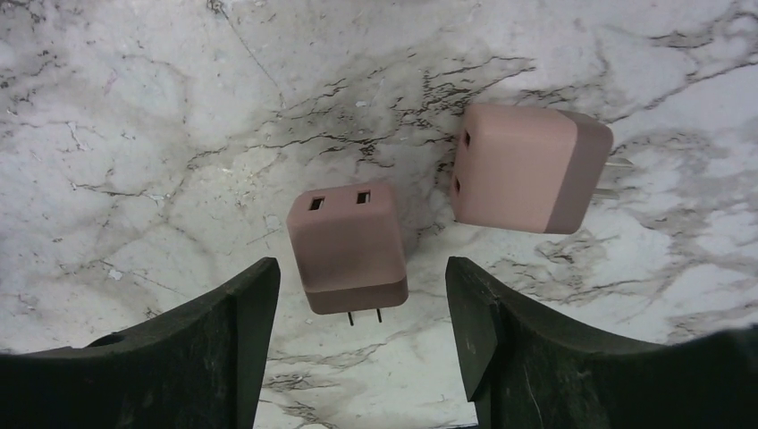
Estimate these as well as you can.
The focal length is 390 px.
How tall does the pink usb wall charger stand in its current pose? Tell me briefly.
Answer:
I'd say 2.8 cm.
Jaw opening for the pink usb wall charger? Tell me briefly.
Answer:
Maybe 3.9 cm.
